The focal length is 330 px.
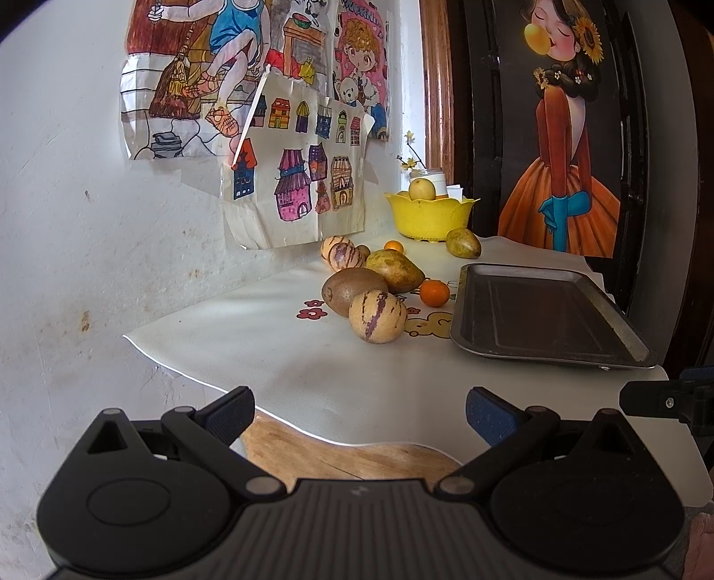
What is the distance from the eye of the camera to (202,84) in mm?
284

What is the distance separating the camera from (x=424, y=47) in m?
0.652

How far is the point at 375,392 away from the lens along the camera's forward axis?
214 mm

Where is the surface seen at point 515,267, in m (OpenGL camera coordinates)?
(0.239, 0.063, -0.465)

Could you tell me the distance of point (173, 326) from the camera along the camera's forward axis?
0.292m

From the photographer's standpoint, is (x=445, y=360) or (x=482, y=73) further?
(x=482, y=73)

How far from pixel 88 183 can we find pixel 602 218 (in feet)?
4.711

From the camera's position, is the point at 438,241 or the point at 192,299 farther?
the point at 438,241

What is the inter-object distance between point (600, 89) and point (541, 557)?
4.802 ft

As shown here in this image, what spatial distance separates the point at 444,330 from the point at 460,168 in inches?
27.82

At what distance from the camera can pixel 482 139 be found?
0.886m

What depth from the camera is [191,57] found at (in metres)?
0.253

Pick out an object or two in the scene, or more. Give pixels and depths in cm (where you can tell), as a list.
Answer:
- green mango [395, 269]: 37.0 cm
- brown kiwi [353, 290]
- striped pepino melon [377, 316]: 25.3 cm
- empty metal tray [545, 312]: 33.6 cm

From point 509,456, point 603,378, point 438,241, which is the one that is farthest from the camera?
point 438,241

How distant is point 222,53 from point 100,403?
0.419 metres

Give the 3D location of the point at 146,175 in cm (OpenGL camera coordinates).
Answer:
(-21.7, 13.6, -26.5)

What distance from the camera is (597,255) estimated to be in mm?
1045

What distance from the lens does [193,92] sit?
27.8 centimetres
